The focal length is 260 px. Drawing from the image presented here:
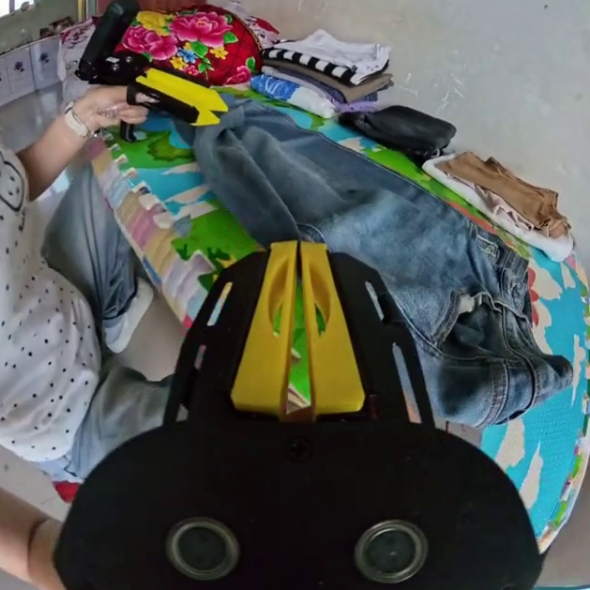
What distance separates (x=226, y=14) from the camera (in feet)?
2.276

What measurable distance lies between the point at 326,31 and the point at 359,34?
0.522 feet

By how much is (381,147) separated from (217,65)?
2.311ft

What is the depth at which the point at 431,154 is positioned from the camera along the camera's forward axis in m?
0.637

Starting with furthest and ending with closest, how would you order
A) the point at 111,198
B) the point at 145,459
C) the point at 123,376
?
1. the point at 111,198
2. the point at 123,376
3. the point at 145,459

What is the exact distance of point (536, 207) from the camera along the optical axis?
1.684 ft

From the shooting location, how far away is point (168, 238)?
0.356 m

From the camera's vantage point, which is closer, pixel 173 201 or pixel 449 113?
pixel 173 201

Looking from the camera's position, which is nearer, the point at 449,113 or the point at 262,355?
the point at 262,355

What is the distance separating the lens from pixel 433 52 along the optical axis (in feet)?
1.942

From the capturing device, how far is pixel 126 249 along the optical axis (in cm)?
63.1

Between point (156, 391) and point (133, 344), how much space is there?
0.612m

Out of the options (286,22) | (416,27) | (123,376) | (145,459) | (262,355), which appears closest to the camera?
(145,459)

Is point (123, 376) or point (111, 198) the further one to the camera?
point (111, 198)

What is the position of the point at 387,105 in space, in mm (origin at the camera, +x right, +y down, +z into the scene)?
(379, -742, 834)

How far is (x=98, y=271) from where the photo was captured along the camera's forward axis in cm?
51.5

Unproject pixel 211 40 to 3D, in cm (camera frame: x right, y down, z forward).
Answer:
(-34.2, -96.5, 68.1)

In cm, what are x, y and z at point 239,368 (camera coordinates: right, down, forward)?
(-1.5, 2.0, 7.1)

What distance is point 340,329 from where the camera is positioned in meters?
0.080

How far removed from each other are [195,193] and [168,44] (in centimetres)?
80.2

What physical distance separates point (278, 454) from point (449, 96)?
3.673 ft

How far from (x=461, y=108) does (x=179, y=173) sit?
3.184ft

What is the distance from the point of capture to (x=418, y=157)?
2.093 feet
